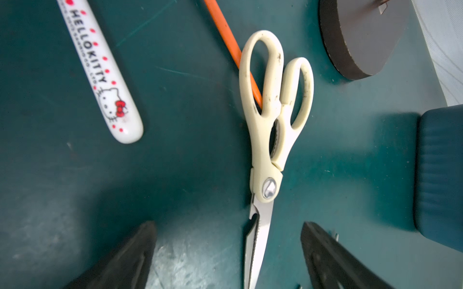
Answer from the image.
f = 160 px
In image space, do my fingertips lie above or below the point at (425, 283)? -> above
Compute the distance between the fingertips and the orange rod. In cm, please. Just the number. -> 11.7
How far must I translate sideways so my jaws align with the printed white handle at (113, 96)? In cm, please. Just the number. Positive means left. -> +5.7
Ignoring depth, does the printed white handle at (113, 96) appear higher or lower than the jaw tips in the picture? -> higher
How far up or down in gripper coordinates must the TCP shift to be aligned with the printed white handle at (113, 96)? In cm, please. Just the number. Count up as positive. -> +7.0
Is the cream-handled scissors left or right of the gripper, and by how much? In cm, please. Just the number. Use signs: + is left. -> -3.7
